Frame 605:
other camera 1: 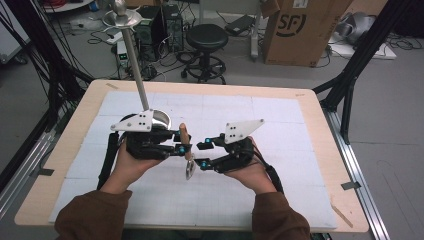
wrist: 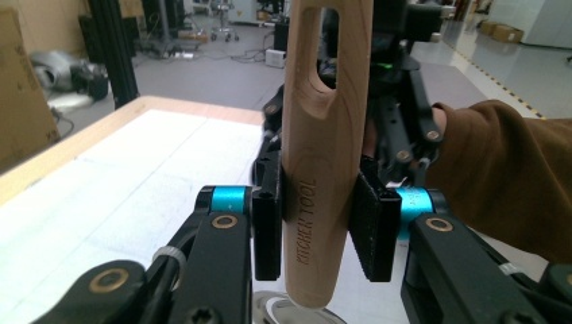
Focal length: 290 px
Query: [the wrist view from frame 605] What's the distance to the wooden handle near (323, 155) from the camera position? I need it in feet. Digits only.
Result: 0.3
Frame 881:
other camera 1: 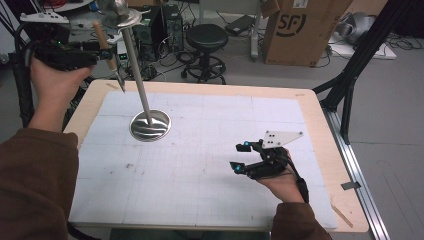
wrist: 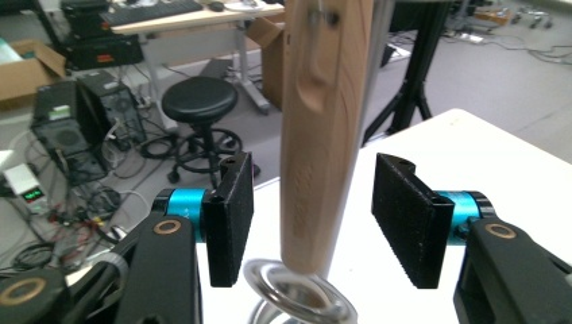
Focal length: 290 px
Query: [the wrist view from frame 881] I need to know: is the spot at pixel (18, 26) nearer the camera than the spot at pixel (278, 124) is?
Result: No.
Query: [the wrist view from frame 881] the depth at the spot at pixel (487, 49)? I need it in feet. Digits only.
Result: 9.0
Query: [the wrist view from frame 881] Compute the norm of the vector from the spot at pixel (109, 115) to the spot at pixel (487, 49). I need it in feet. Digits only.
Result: 10.4
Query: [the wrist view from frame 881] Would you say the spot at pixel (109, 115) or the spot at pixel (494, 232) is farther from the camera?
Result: spot at pixel (109, 115)
